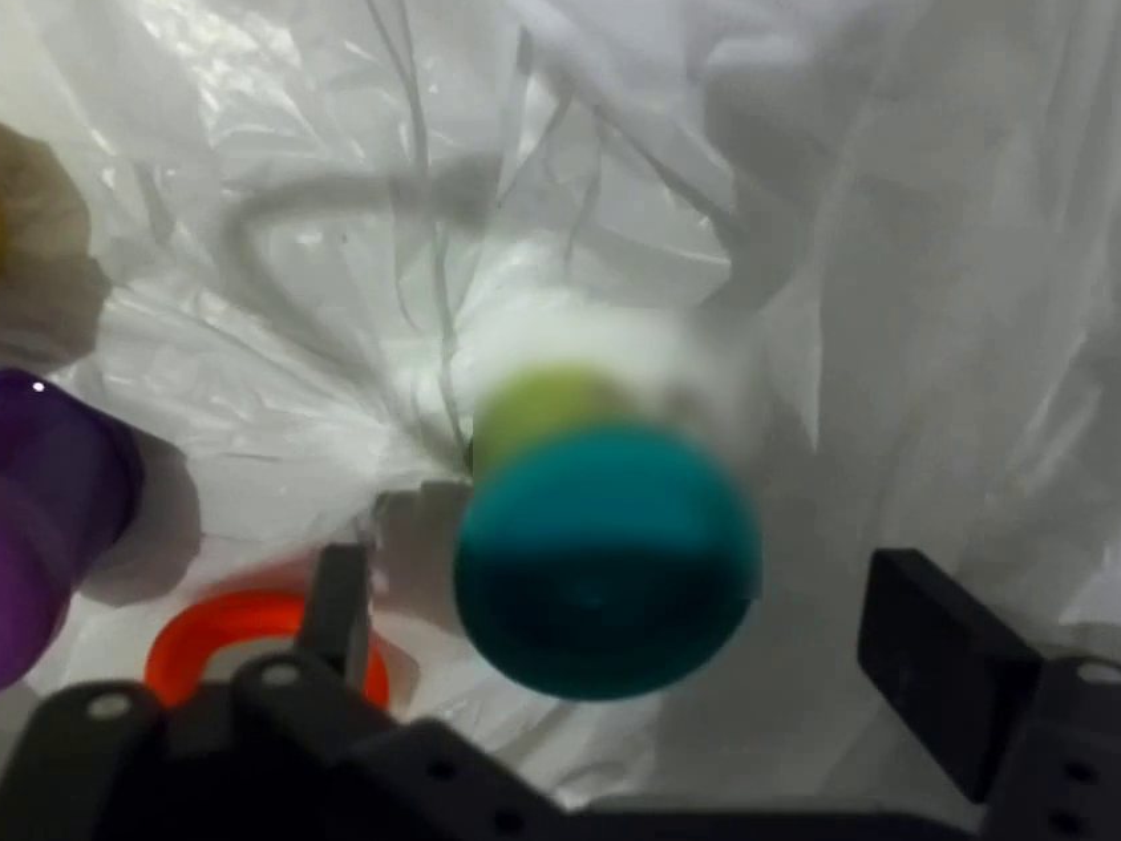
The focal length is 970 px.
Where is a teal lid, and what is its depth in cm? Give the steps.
Location: (611, 546)
Edges: (459, 613), (752, 515)
Apparent span = √((752 − 459)² + (613 − 515)²) = 309 px
Real span ≈ 5.1 cm
Distance = focal length × real span / apparent span = 970 × 5.1 / 309 = 16.0 cm
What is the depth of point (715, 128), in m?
0.177
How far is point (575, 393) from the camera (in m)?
0.191
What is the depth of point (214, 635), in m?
0.211
